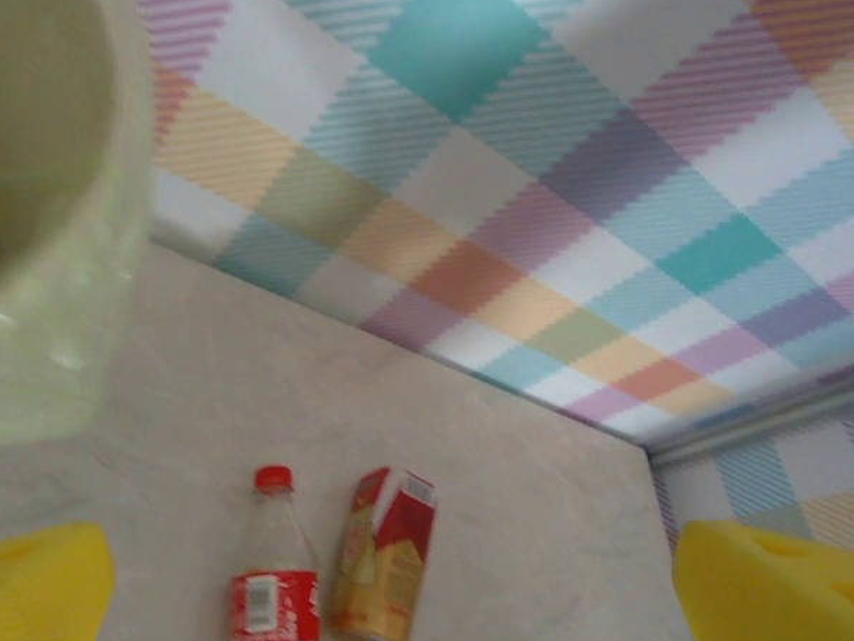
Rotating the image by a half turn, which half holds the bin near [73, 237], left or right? right
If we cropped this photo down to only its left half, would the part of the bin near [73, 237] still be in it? yes
